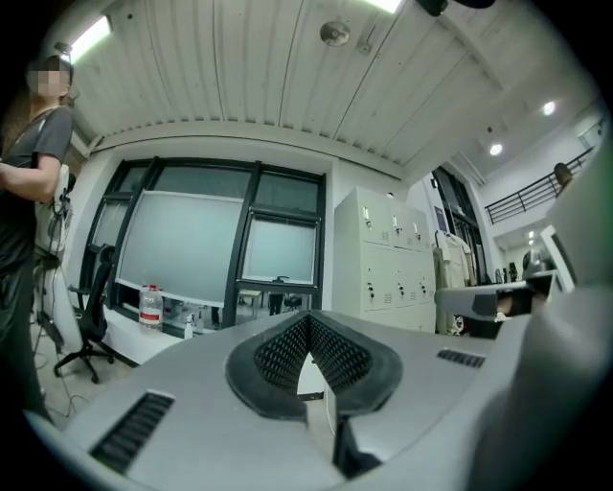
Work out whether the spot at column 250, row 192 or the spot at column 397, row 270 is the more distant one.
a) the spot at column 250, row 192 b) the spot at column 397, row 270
a)
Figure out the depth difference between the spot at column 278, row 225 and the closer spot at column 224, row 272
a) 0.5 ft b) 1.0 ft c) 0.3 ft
b)
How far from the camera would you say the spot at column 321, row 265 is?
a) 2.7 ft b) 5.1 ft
b)
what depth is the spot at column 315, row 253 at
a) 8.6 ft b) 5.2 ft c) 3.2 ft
b)
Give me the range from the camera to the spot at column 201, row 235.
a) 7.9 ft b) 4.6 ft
b)
